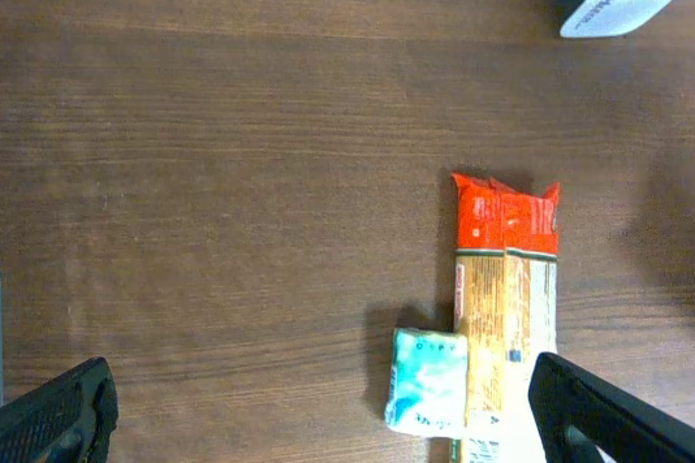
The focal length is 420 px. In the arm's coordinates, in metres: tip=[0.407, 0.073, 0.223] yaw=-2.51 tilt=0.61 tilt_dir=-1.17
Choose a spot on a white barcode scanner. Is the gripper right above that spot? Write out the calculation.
White barcode scanner: pixel (603, 14)
Where the gripper would land: (274, 312)
Offset right in the picture ≈ 0.281 m
Offset up in the picture ≈ 0.262 m
Picture right, in the arm's axes = (cos(yaw), sin(yaw)) = (cos(-2.51), sin(-2.51)) = (-0.807, -0.590)
Picture up, in the arm's axes = (-sin(yaw), cos(yaw)) = (0.590, -0.807)
Move = offset right · picture right + offset up · picture up = 0.281 · (-0.807, -0.590) + 0.262 · (0.590, -0.807) = (-0.072, -0.377) m
Goal = tip + move = (0.407, 0.073) + (-0.072, -0.377) = (0.335, -0.304) m
Distance to move = √((-0.072)² + (-0.377)²) = 0.384 m
Lined up (within 0.02 m)? 0.384 ≥ 0.02, so no
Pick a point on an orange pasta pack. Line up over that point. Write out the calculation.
Orange pasta pack: pixel (508, 234)
Where the gripper would land: (274, 312)
Offset right in the picture ≈ 0.179 m
Offset up in the picture ≈ 0.062 m
Picture right, in the arm's axes = (cos(yaw), sin(yaw)) = (cos(-2.51), sin(-2.51)) = (-0.807, -0.590)
Picture up, in the arm's axes = (-sin(yaw), cos(yaw)) = (0.590, -0.807)
Move = offset right · picture right + offset up · picture up = 0.179 · (-0.807, -0.590) + 0.062 · (0.590, -0.807) = (-0.108, -0.156) m
Goal = tip + move = (0.407, 0.073) + (-0.108, -0.156) = (0.299, -0.083) m
Distance to move = √((-0.108)² + (-0.156)²) = 0.190 m
Lined up before the move (within 0.02 m)? 0.190 ≥ 0.02, so no
